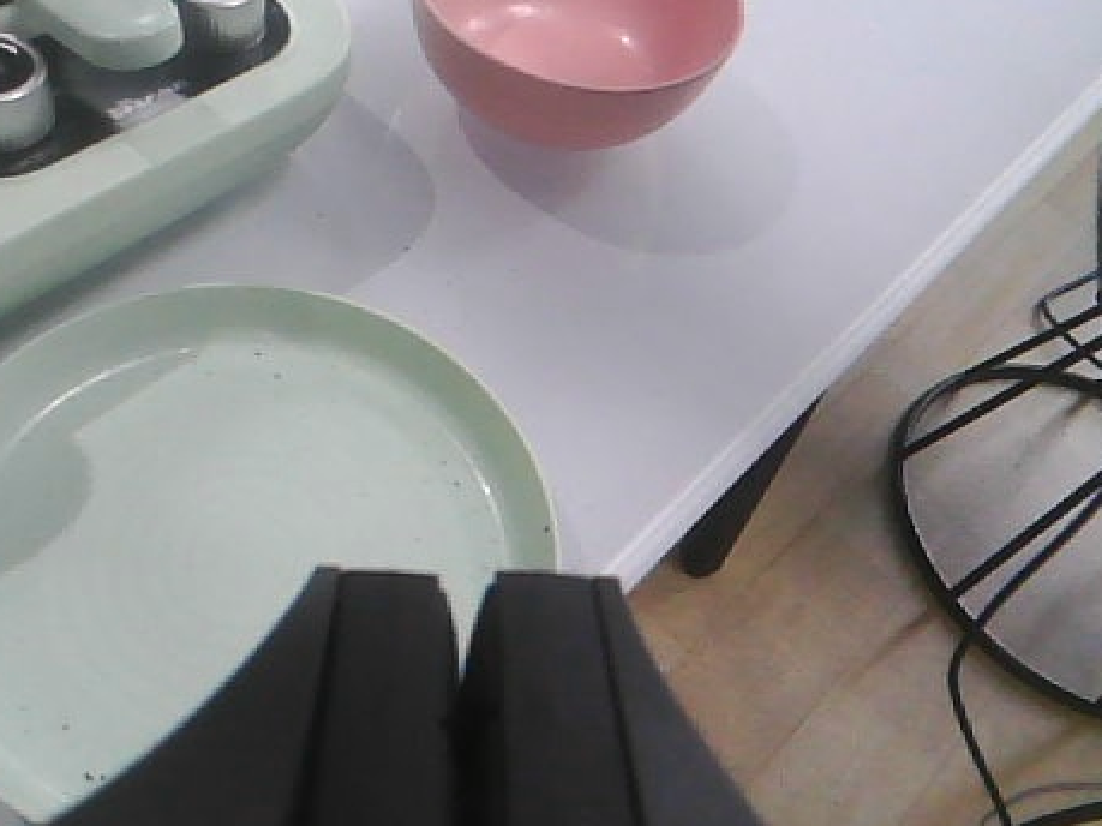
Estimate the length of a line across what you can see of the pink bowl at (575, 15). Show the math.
Real size ≈ 13.9 cm
Edge pixels: (414, 14), (743, 14)
Size in the image = 743 - 414 = 329 px
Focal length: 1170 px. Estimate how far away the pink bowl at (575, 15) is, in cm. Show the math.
Depth = focal length · real size / size in the image = 1170 · 13.9 / 329 = 49.4 cm
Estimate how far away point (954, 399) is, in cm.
148.8
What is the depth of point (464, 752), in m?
0.09
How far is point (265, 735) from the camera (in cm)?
8.4
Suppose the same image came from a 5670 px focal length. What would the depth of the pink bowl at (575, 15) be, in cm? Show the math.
Depth = focal length · real size / size in the image = 5670 · 13.9 / 329 = 239.6 cm
